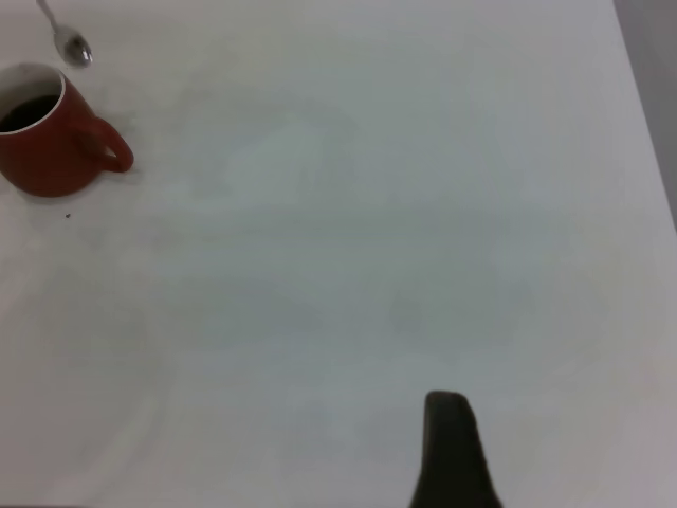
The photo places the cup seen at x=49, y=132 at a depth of 20.2 inches.
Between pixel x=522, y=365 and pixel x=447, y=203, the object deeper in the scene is pixel x=447, y=203.
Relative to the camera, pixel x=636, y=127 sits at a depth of 23.7 inches.
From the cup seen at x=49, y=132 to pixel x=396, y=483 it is 14.8 inches.
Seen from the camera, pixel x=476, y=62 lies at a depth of 25.5 inches.
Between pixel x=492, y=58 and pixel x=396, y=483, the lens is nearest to pixel x=396, y=483.
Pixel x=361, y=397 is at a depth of 18.9 inches.
